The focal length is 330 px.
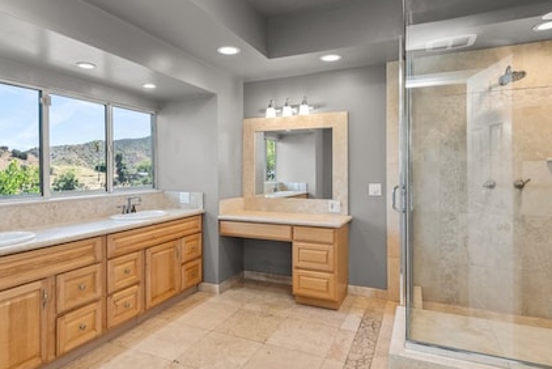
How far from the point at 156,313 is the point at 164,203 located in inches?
47.9

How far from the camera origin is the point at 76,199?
2857 millimetres

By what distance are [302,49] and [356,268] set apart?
7.31ft

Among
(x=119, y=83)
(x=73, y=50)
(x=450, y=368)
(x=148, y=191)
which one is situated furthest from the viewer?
(x=148, y=191)

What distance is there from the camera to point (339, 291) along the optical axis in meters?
3.12

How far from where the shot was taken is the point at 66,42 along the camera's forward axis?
2.00m

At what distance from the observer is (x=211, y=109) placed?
11.4 ft

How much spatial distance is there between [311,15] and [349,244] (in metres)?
2.23

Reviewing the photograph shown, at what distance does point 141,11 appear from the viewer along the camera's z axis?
6.77 feet

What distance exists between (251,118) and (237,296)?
77.4 inches

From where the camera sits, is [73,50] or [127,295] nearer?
[73,50]

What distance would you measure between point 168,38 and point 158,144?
5.05ft

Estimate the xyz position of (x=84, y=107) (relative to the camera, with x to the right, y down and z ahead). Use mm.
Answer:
(-1853, -744, 3081)

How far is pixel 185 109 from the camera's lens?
362 cm

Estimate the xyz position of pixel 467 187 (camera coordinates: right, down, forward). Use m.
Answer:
(1.58, 0.02, 2.77)

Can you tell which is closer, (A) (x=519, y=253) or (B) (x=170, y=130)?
(A) (x=519, y=253)

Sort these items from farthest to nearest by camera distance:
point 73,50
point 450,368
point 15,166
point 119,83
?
point 119,83 → point 15,166 → point 73,50 → point 450,368

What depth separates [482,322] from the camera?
193 cm

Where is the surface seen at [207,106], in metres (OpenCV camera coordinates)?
(-0.75, -0.85, 3.48)

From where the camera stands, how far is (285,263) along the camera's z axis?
3769mm

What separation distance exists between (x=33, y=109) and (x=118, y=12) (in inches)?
47.8

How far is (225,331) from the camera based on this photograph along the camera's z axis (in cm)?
269

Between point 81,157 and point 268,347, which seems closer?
point 268,347
